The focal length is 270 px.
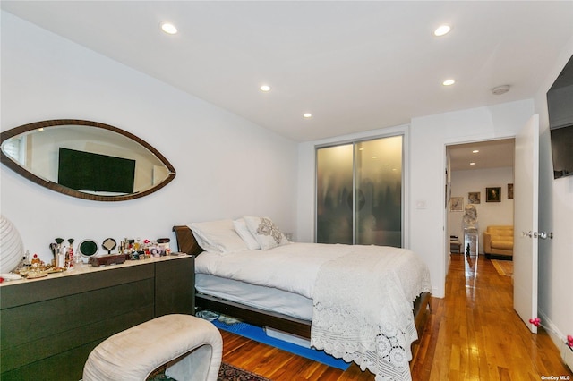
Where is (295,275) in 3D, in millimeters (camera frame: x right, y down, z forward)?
(69, 683, 2197)

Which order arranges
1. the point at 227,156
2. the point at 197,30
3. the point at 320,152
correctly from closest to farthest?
1. the point at 197,30
2. the point at 227,156
3. the point at 320,152

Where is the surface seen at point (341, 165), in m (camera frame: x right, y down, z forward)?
(0.99, -0.46, 4.89)

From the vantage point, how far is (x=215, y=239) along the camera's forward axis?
9.70ft

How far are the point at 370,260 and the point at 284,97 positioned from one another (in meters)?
2.06

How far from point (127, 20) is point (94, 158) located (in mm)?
1149

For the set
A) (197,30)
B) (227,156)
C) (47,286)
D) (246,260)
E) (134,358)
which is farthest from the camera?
(227,156)

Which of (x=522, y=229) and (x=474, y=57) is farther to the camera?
(x=522, y=229)

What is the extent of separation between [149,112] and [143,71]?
0.38 meters

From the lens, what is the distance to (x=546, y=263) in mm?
2688

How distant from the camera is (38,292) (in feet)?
5.26

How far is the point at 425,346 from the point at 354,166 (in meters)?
2.97

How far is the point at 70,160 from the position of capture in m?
2.18

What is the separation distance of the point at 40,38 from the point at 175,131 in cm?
126

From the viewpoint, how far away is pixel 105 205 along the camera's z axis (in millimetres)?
2389

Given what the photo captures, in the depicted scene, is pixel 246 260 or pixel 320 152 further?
pixel 320 152

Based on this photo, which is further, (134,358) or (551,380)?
(551,380)

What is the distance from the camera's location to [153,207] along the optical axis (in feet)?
9.09

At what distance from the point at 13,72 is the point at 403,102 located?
363cm

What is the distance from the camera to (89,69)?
2316 mm

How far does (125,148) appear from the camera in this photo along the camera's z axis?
256 centimetres

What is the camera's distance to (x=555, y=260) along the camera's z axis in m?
2.46

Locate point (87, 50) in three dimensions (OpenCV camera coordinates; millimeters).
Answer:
(-1680, -1182, 2297)
